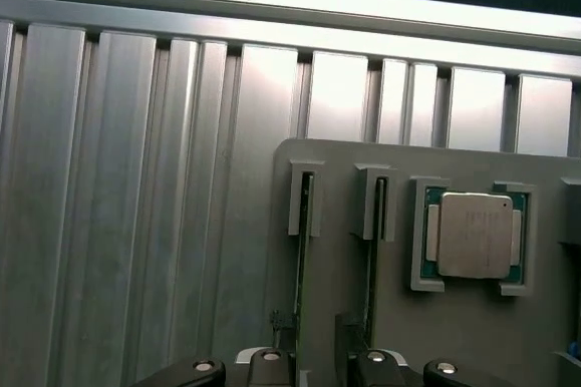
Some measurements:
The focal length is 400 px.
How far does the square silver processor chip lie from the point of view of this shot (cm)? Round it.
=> 20 cm from the camera.
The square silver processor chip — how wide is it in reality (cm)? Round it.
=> Somewhere near 4 cm.
